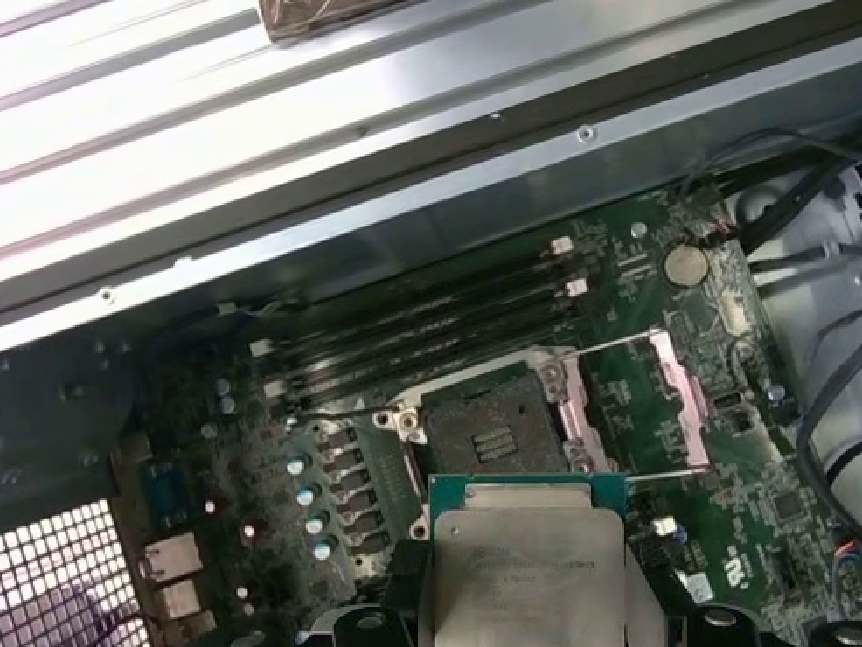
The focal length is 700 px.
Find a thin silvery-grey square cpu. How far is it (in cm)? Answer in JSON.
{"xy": [528, 579], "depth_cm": 15.4}
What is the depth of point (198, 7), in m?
0.374
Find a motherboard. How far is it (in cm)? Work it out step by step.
Pixel: (593, 343)
Edge pixels: (148, 574), (791, 400)
Span in the image = sqrt((791 - 148)^2 + (574 - 400)^2) = 666 px
Real span ≈ 30.2 cm
Distance from the camera = focal length * real span / span in the image = 700 * 30.2 / 666 = 31.7 cm
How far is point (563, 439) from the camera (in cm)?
32.5
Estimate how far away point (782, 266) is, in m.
0.346
